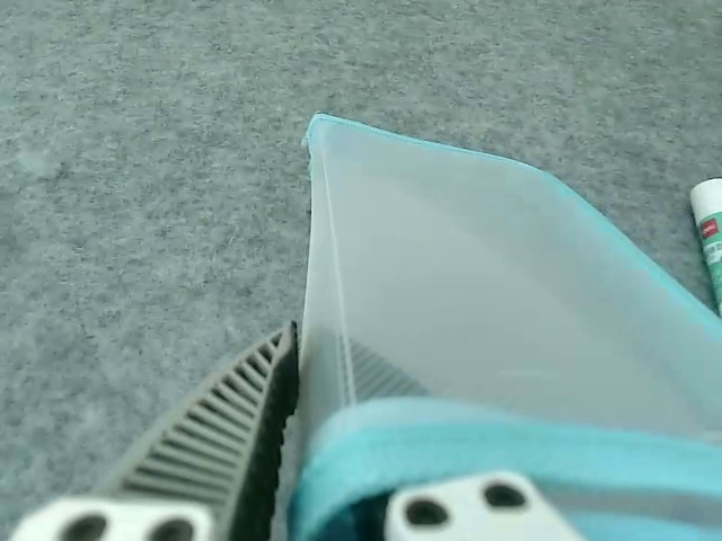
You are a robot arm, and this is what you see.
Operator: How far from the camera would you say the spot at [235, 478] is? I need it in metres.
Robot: 0.083 m
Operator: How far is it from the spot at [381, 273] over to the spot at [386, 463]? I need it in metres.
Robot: 0.122 m
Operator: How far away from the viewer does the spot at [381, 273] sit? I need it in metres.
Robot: 0.203 m
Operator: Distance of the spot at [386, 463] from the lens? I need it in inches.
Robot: 3.4 in
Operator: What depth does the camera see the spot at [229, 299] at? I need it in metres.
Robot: 0.217 m
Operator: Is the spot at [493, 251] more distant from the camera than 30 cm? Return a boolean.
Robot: false
